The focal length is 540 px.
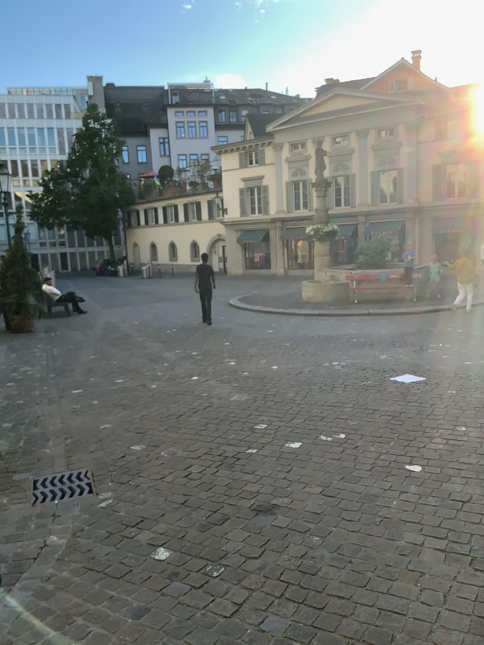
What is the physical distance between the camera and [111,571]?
238cm

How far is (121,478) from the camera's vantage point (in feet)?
11.3

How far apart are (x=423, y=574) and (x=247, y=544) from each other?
0.79m

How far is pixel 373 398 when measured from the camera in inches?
194

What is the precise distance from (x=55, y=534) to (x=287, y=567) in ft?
4.00

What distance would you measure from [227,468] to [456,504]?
4.56 feet

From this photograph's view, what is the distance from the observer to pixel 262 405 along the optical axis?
16.2 ft

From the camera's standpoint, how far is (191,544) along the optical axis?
8.45 ft

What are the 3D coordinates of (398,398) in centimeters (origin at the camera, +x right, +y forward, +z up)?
(142, 488, -75)

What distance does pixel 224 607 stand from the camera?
82.6 inches

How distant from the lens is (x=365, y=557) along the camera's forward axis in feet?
7.87

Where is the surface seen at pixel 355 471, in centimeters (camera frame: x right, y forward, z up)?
(71, 336, -97)

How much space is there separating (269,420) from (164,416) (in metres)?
0.95

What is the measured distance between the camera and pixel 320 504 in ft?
9.62

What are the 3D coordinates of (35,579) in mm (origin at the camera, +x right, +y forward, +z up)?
(-886, 2328, -1138)

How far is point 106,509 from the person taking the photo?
9.94 feet
